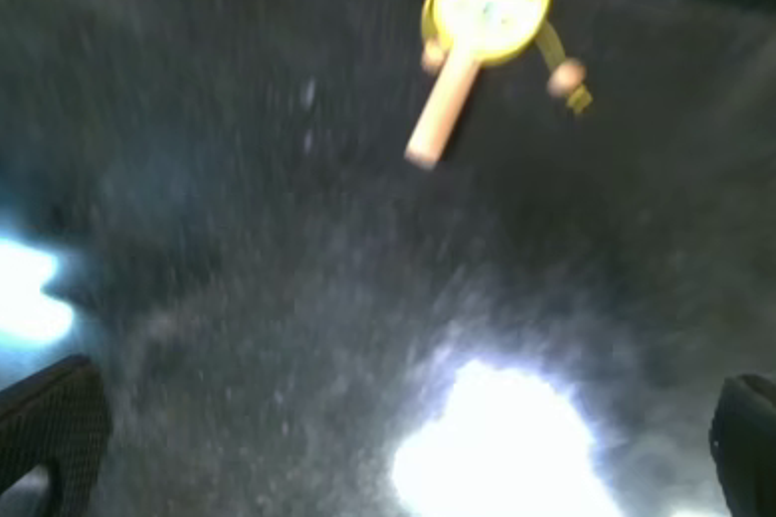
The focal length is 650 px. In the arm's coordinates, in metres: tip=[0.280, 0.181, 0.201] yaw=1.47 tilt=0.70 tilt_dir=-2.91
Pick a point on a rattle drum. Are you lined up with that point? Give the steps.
Rattle drum: at (482, 10)
Where the gripper would land if lowered straight down: (537, 314)
Offset right in the picture ≈ -0.025 m
Offset up in the picture ≈ 0.138 m
Picture right, in the arm's axes = (cos(yaw), sin(yaw)) = (cos(1.47), sin(1.47)) = (0.101, 0.995)
Picture up, in the arm's axes = (-sin(yaw), cos(yaw)) = (-0.995, 0.101)
Move = offset right · picture right + offset up · picture up = -0.025 · (0.101, 0.995) + 0.138 · (-0.995, 0.101) = (-0.140, -0.011) m
New position = tip + move = (0.280, 0.181) + (-0.140, -0.011) = (0.140, 0.170) m
Length of the move = √((-0.140)² + (-0.011)²) = 0.140 m
Lined up (within 0.02 m)? 0.140 ≥ 0.02, so no
